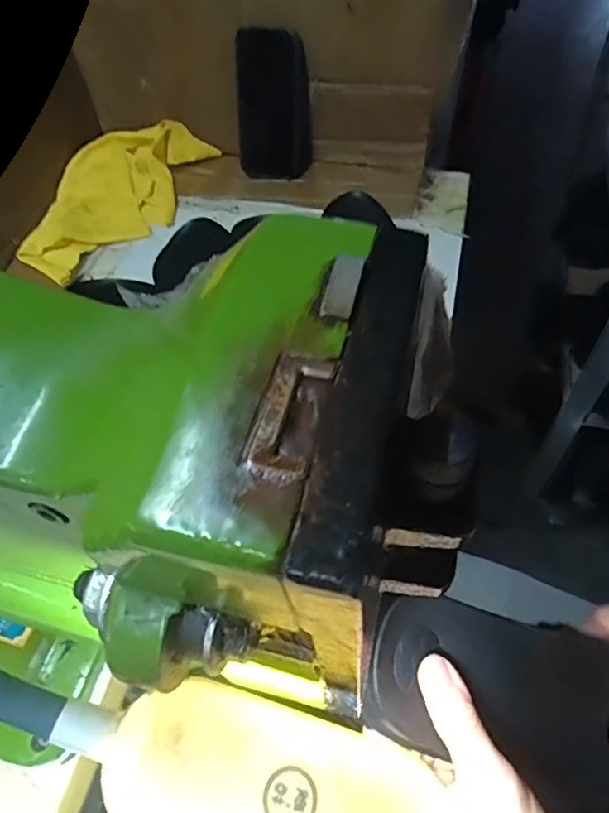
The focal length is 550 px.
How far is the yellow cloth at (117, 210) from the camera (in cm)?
73.1
